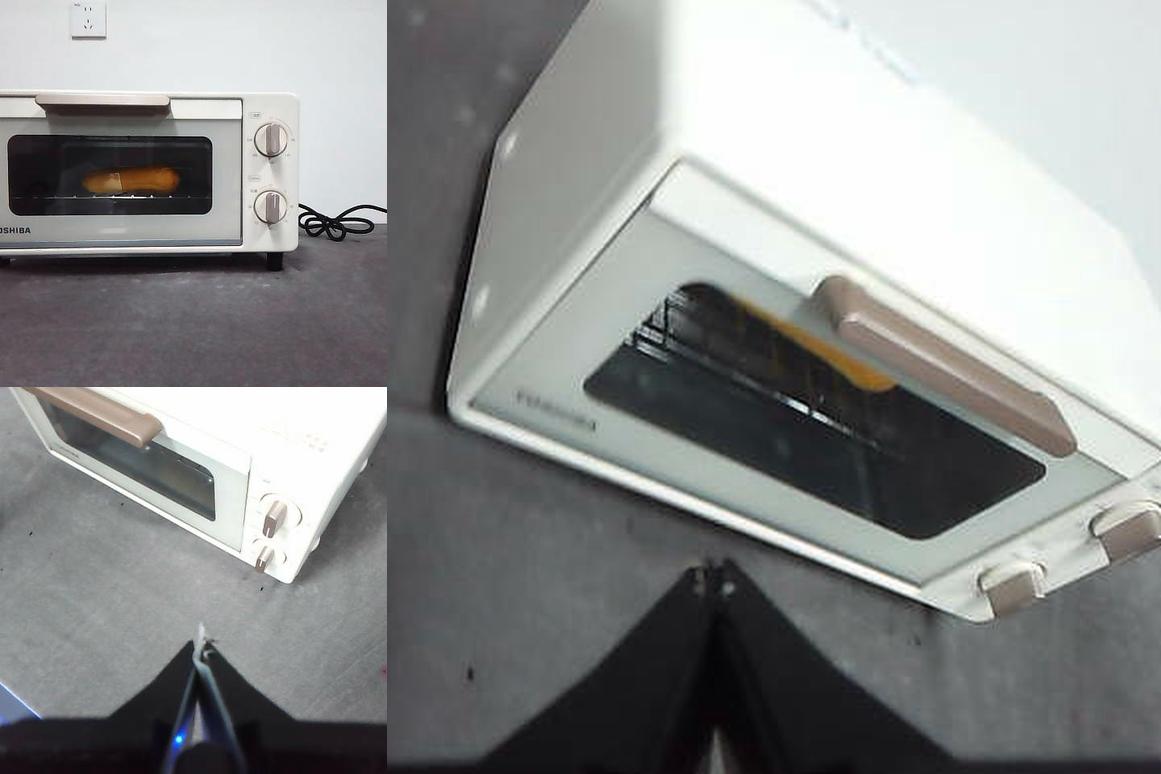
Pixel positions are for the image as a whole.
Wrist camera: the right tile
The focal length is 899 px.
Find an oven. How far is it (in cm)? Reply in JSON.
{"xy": [858, 169], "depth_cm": 36.2}
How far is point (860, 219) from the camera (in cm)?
33.7
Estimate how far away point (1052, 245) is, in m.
0.469
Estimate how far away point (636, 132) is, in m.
0.314
